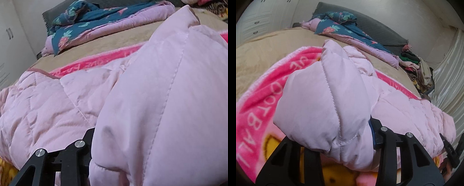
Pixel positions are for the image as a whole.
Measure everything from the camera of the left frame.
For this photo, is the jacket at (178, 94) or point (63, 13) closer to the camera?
Closer: the jacket at (178, 94)
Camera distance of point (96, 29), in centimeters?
Roughly 106.4 centimeters from the viewpoint.
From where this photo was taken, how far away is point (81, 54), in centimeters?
88.1 centimeters, roughly.
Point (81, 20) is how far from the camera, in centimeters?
Estimated at 126.9 centimeters.
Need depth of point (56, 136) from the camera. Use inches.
5.5 inches or so.
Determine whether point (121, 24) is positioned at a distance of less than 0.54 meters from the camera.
No.
